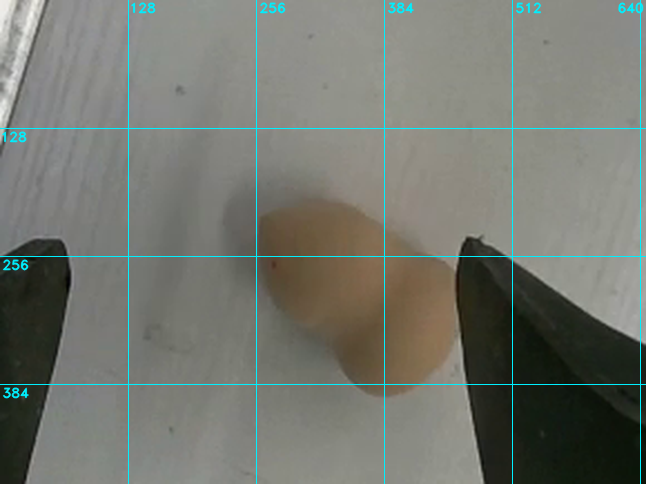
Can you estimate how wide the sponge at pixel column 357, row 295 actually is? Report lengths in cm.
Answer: about 3.3 centimeters
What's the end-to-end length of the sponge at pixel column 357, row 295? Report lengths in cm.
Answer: about 5.4 centimeters
